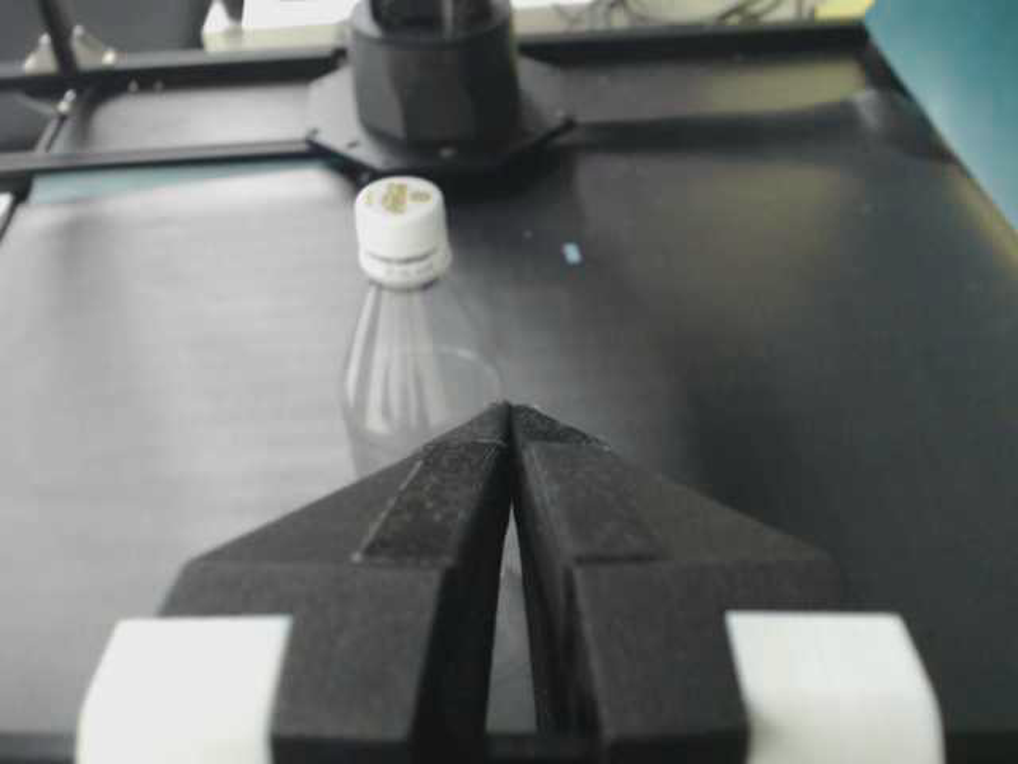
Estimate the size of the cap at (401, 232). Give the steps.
Actual span ≈ 4.0 cm
Opposite edges: (394, 177), (409, 287)
Span in pixels = √((409 − 394)² + (287 − 177)²) = 111 px
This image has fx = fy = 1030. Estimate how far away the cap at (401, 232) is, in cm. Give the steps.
Depth = focal length × actual span ÷ span in pixels = 1030 × 4.0 ÷ 111 = 37.1 cm
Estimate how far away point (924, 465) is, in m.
0.512
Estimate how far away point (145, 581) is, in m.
0.492
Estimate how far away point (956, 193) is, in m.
0.710
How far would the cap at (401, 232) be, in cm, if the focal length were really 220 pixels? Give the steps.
Depth = focal length × actual span ÷ span in pixels = 220 × 4.0 ÷ 111 = 7.9 cm
